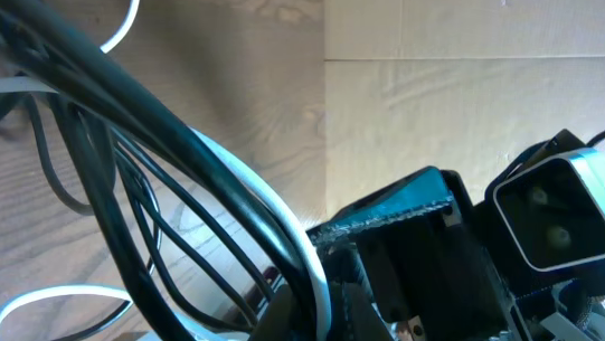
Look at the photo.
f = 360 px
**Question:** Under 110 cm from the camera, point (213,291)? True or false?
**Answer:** true

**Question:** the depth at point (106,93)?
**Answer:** 6.5 cm

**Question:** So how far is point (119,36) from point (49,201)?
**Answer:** 12.6 cm

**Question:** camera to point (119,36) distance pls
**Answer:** 27.2 cm

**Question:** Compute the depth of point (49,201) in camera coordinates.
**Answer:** 23.4 cm

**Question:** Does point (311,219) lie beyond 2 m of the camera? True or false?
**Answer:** false

